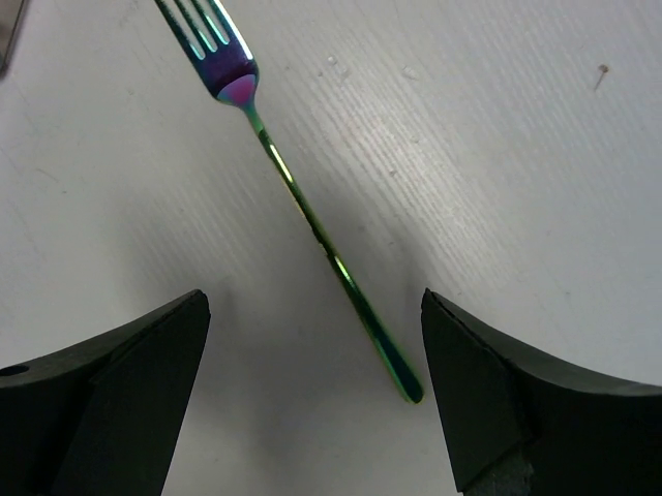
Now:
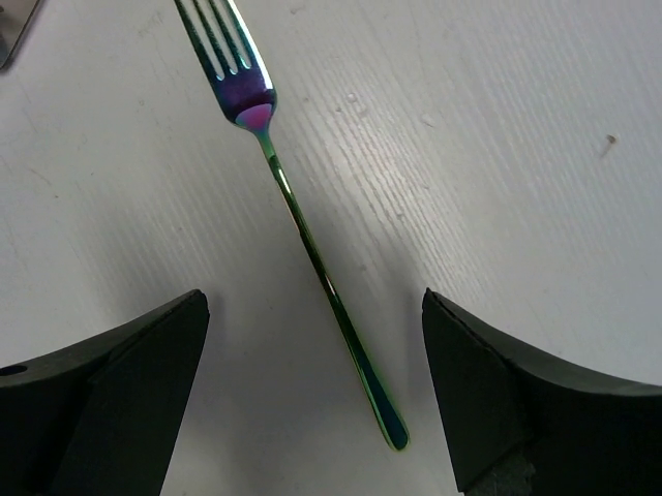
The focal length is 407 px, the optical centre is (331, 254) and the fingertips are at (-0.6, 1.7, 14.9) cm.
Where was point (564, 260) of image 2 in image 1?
[565, 201]
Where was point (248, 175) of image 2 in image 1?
[240, 150]
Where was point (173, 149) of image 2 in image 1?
[166, 133]
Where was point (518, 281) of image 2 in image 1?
[519, 226]
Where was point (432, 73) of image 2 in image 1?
[411, 25]
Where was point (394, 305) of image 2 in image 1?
[398, 261]
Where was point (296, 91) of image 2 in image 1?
[277, 61]
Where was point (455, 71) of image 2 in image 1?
[434, 20]
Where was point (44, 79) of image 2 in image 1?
[38, 80]
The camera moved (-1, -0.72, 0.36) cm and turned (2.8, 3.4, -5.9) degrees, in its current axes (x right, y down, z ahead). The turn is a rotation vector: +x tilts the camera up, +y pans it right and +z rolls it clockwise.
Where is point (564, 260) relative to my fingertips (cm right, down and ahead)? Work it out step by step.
In image 1: (565, 201)
Lens distortion: small
With the camera's turn undone = (565, 201) rotated by (-2.8, -3.4, 5.9) degrees = (536, 245)
Disparity in x = 536 - 564 = -28 px
Pixels from centre = 536 - 331 = 205 px
Depth = (focal length × move right - pixels from centre × move ahead) / disparity = (407 × (-1) - 205 × 0.36) / (-28) = (-407 - 73.8) / (-28) = -480.8 / (-28) = 17.2 cm
Right of the camera ≈ 10.0 cm
Down from the camera ≈ 0.3 cm
From the fingertips = (right, down, depth) - fingertips = (10.0, 0.3, 17.2) - (-0.6, 1.7, 14.9) = (10.6, -1.4, 2.3) cm
Would closing now pinch that exact spot? no
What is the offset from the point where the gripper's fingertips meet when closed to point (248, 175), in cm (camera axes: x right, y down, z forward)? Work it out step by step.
In image 1: (240, 150)
Lens distortion: small
With the camera's turn undone = (240, 150) rotated by (-2.8, -3.4, 5.9) degrees = (226, 160)
Disparity in x = 226 - 248 = -22 px
Pixels from centre = 226 - 331 = -105 px
Depth = (focal length × move right - pixels from centre × move ahead) / disparity = (407 × (-1) - (-105) × 0.36) / (-22) = (-407 - (-37.8)) / (-22) = -369.2 / (-22) = 16.8 cm
Right of the camera = (x - centre x) × depth / focal length = (248 - 331) × 16.8 / 407 = -3.4 cm
Down from the camera = (y - centre y) × depth / focal length = (175 - 254) × 16.8 / 407 = -3.3 cm
From the fingertips = (right, down, depth) - fingertips = (-3.4, -3.3, 16.8) - (-0.6, 1.7, 14.9) = (-2.8, -5.0, 1.9) cm
Would closing now pinch that exact spot? no
